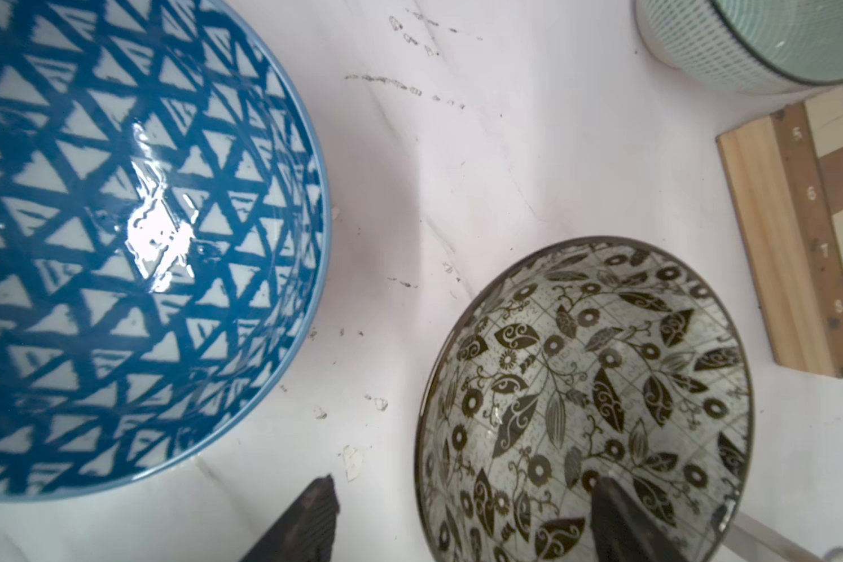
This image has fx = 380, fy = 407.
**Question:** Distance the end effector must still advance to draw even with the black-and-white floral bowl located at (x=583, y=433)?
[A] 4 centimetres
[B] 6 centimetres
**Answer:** [B] 6 centimetres

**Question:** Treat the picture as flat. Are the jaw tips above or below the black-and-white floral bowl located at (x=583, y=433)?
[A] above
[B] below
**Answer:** [B] below

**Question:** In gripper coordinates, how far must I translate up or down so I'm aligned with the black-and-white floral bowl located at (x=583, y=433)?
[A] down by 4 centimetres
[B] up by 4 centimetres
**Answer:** [A] down by 4 centimetres

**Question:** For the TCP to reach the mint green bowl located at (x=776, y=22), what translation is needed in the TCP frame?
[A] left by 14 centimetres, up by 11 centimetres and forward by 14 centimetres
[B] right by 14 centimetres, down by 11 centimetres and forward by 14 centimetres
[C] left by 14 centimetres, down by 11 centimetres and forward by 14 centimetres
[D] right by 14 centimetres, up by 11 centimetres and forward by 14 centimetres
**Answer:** [D] right by 14 centimetres, up by 11 centimetres and forward by 14 centimetres

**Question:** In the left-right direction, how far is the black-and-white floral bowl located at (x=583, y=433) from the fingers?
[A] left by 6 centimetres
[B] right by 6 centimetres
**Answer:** [B] right by 6 centimetres

